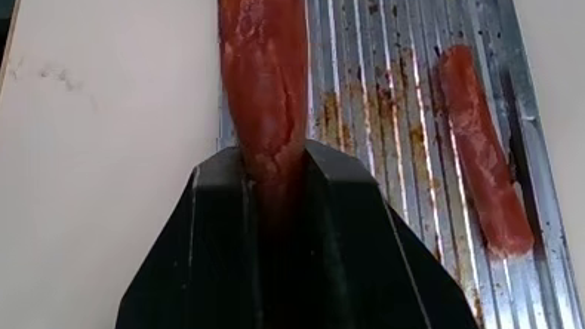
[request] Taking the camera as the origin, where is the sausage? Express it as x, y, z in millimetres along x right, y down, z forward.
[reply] 107, 42, 243
